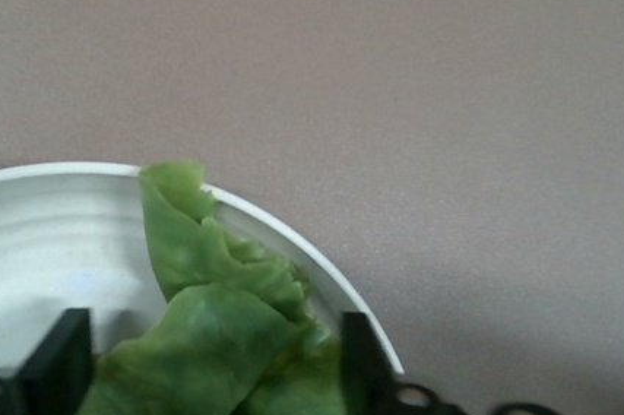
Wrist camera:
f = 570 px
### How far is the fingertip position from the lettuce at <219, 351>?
About 0.018 meters.

